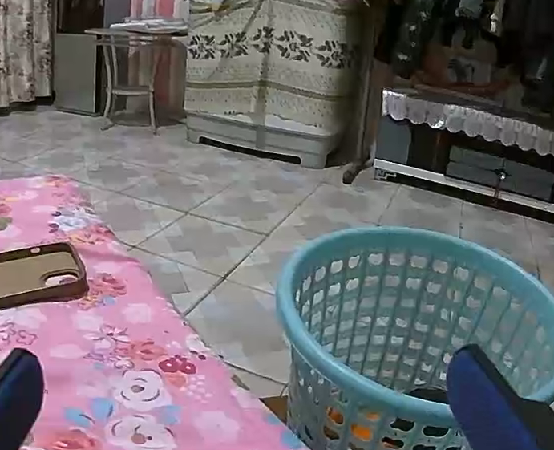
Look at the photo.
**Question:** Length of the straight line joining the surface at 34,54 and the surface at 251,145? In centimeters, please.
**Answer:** 160.4cm

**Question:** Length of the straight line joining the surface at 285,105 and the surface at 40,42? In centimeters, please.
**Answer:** 172.7cm

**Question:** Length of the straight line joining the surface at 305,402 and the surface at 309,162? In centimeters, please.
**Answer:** 192.2cm

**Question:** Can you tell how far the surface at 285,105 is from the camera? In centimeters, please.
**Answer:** 213.6cm

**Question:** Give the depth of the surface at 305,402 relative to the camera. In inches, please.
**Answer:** 13.3in

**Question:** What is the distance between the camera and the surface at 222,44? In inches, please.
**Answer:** 84.0in

